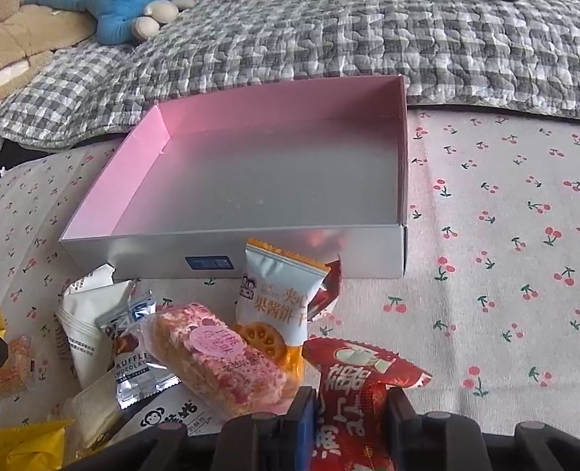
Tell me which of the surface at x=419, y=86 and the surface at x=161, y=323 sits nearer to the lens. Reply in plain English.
Between the surface at x=419, y=86 and the surface at x=161, y=323, the one closer to the camera is the surface at x=161, y=323.
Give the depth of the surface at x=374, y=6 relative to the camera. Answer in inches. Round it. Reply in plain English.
The surface at x=374, y=6 appears at a camera distance of 17 in.
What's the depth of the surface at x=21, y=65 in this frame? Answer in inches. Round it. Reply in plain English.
Looking through the camera, the surface at x=21, y=65 is about 26 in away.
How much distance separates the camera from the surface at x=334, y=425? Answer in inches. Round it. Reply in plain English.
The camera sees the surface at x=334, y=425 at a depth of 5 in.
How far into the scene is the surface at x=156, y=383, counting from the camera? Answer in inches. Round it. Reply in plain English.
In this image, the depth of the surface at x=156, y=383 is roughly 8 in.
